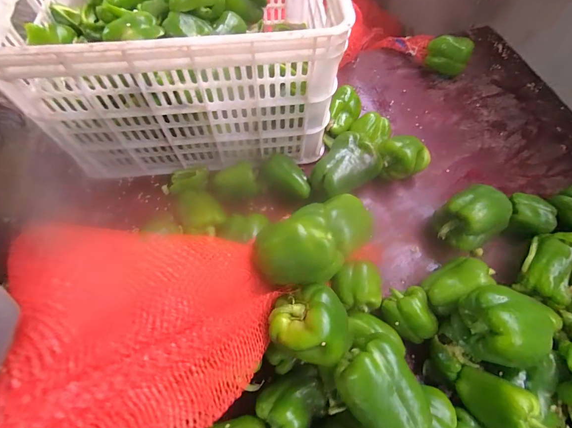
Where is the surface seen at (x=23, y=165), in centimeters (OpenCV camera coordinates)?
(-103.3, -19.2, 112.9)

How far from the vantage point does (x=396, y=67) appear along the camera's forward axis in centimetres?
75.8

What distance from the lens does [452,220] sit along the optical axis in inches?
20.47

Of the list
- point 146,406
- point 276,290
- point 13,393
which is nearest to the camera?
point 13,393

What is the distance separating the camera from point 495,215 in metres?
0.492

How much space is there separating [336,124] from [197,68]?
32.5cm

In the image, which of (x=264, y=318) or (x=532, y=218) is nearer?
(x=264, y=318)

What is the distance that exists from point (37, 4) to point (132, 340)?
620mm

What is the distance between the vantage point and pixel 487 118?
0.691 m

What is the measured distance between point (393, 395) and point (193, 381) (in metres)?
0.212

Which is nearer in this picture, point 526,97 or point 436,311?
point 436,311

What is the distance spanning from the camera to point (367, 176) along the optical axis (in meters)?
0.556

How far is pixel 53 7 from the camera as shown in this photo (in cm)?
51.7

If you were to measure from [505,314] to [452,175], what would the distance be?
0.345 meters

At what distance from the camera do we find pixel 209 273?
11.51 inches

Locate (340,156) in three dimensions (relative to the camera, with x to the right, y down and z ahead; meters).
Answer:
(0.101, -0.108, 0.546)

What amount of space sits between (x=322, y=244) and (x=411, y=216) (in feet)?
1.052

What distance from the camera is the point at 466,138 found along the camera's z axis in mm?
667

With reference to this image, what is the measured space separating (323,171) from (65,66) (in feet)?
1.343

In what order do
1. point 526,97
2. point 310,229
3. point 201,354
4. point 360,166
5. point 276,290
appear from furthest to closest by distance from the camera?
point 526,97, point 360,166, point 276,290, point 310,229, point 201,354

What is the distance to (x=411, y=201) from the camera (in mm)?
598

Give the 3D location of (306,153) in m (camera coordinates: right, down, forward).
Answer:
(0.042, -0.127, 0.613)

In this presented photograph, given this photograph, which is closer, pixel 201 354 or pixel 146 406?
pixel 146 406
